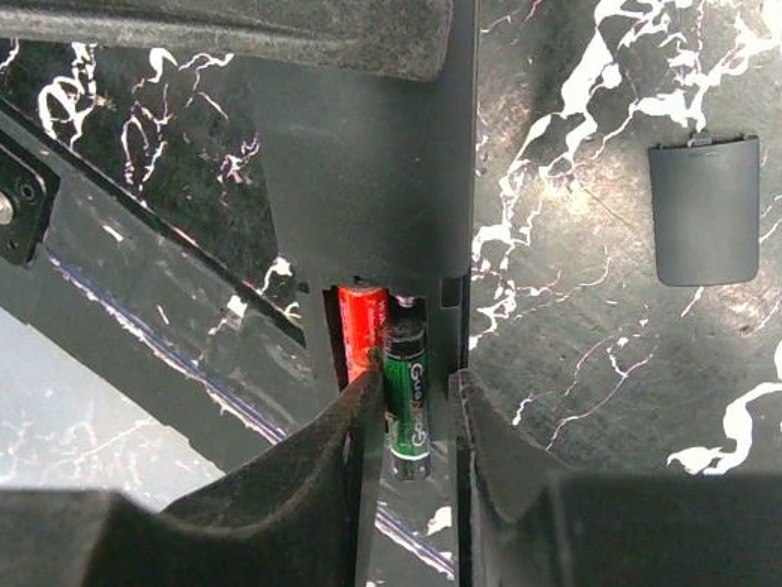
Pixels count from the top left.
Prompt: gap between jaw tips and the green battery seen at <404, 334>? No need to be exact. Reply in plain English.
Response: Distance from the fingertips to the green battery seen at <404, 334>: 21 millimeters.

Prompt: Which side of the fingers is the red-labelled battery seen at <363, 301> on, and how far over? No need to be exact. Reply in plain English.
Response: To be in line with the red-labelled battery seen at <363, 301>, the fingertips should slide 8 millimeters left.

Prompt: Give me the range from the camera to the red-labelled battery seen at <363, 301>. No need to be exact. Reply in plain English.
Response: The red-labelled battery seen at <363, 301> has a depth from the camera of 129 millimeters.

